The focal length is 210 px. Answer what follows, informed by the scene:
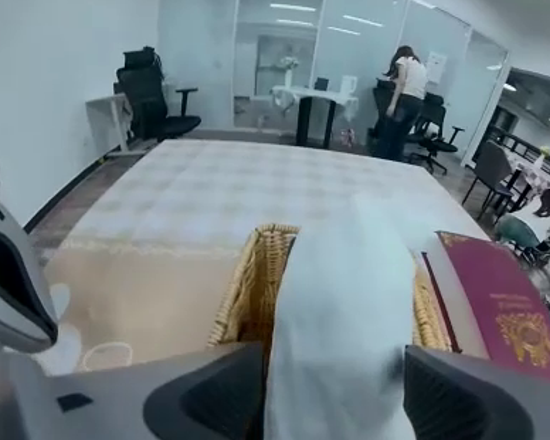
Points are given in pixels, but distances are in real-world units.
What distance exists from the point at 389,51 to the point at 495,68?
2034 millimetres

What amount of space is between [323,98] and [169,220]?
2.274 meters

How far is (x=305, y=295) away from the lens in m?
0.101

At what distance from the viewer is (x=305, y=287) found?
10.3cm

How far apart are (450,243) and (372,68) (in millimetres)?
3324

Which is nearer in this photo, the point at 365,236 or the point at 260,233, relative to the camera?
the point at 365,236

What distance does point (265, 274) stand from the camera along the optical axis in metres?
0.199

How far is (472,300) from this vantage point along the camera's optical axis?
0.520 ft

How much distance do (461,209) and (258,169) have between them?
1.652ft

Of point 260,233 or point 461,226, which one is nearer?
point 260,233

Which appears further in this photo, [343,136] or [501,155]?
[343,136]

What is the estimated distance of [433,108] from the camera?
8.243 feet

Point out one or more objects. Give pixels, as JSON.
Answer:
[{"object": "person", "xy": [400, 97]}, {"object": "glass partition", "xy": [244, 27]}]

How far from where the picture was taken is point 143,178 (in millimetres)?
441

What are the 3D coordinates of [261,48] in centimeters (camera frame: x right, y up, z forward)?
(-30.1, 233.6, 263.5)

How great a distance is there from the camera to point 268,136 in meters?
3.116

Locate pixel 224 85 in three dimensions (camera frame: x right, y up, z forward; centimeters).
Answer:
(-78.7, 190.2, 292.9)

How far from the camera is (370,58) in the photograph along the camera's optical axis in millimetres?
2434
